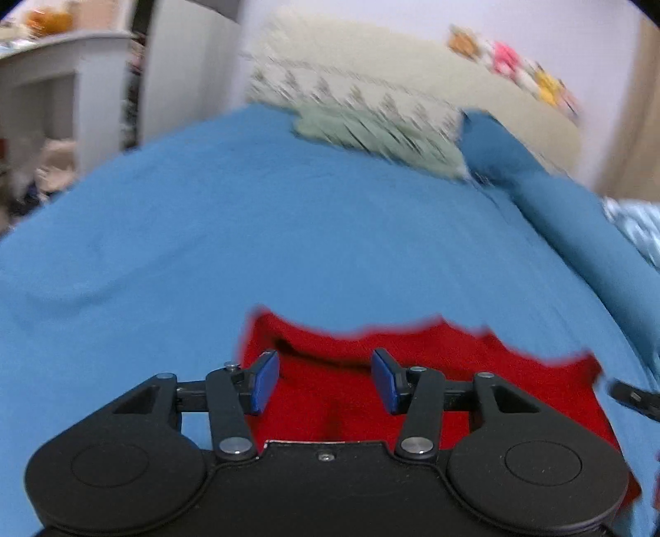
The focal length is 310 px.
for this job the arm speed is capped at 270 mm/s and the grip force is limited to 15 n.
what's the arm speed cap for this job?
the arm speed is capped at 270 mm/s.

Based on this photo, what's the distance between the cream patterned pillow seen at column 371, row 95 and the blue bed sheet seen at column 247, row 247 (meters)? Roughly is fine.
1.15 m

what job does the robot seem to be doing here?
handling a red cloth, maybe folding it

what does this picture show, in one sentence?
it shows a two-fingered black gripper over a blue-covered bed with a piece of red fabric near its fingers.

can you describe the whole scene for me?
a black gripper with blue pads on its fingers is in front of a bed covered in blue, with a crumpled red cloth lying right by it. further back there's a pale green cloth or pillow, some blue bedding bunched along the right, and a cream headboard with a row of colorful plush-looking things on top. a white table with some items on it stands off to the left.

